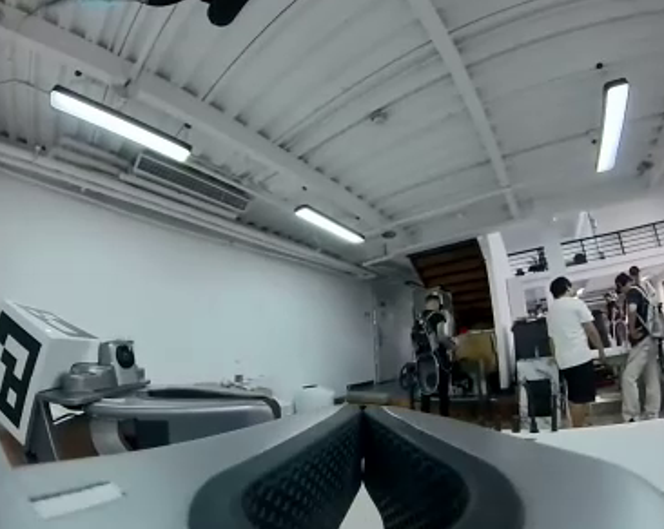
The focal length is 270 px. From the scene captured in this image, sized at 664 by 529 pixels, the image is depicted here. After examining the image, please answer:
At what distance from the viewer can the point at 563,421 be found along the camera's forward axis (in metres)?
2.050

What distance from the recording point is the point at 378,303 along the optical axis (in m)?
5.485

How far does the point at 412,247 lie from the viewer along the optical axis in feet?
12.878

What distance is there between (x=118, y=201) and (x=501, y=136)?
3.741 metres

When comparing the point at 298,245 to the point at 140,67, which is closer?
the point at 140,67

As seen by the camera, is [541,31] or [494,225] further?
[494,225]

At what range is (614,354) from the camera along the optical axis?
1.857m

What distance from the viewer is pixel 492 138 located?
1867 mm

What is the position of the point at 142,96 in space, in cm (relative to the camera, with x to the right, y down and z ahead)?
(-126.8, -108.3, 148.1)

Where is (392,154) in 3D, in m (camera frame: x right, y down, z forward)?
(0.543, -1.013, 2.377)

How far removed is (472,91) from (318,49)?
102.8cm

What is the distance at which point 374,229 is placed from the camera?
3461mm

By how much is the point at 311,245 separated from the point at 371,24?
3.339 metres

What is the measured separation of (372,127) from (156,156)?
1880 millimetres

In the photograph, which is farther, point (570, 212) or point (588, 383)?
point (570, 212)

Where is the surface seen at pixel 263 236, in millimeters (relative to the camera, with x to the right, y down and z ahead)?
(-837, -343, 3353)

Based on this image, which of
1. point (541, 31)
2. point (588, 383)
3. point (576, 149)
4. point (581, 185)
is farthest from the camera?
point (581, 185)

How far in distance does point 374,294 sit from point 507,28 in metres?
4.730

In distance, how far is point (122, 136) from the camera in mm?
2011

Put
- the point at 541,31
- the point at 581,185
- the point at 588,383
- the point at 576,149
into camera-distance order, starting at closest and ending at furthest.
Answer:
the point at 541,31, the point at 588,383, the point at 576,149, the point at 581,185

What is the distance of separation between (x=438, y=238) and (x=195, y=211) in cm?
309.0

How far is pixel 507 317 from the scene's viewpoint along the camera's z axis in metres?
3.438

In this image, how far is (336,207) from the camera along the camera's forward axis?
3304 mm
